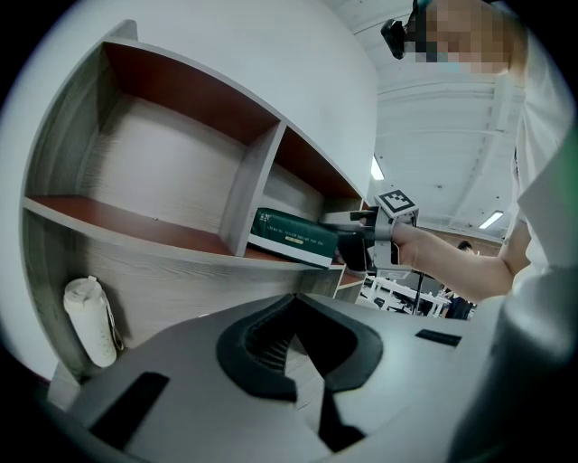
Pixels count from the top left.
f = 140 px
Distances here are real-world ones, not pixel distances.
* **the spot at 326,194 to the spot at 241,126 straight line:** 32.4cm.
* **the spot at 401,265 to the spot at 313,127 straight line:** 44.4cm.
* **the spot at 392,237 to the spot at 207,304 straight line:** 42.4cm.
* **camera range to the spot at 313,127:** 37.6cm.
